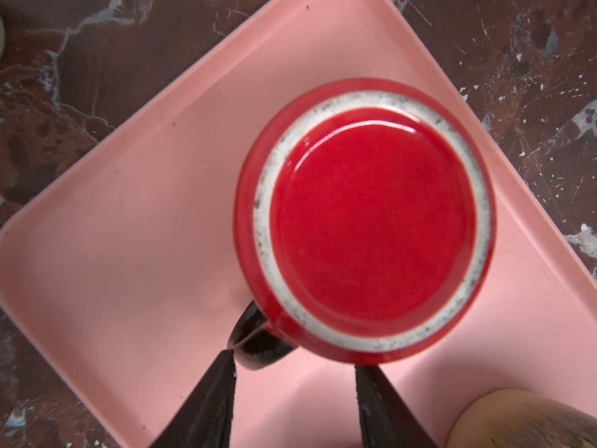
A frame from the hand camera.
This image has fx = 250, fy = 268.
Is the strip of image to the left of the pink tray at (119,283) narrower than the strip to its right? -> yes
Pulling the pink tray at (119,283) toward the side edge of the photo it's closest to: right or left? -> left
